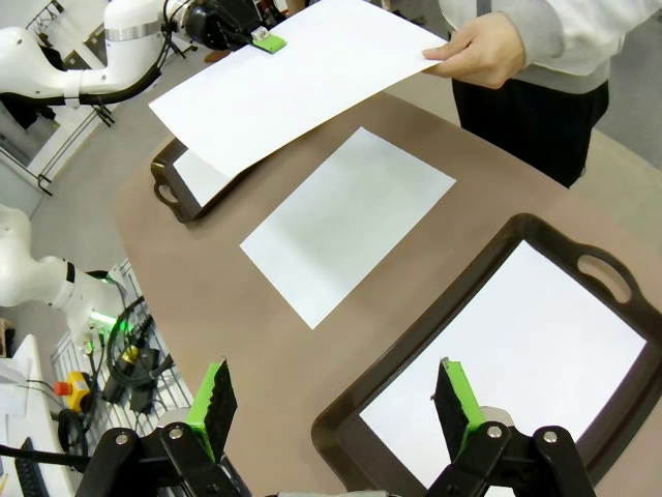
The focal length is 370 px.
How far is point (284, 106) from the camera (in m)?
0.343
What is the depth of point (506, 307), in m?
0.410
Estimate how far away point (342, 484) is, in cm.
39.1
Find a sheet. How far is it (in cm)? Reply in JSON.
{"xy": [357, 206], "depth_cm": 56.0}
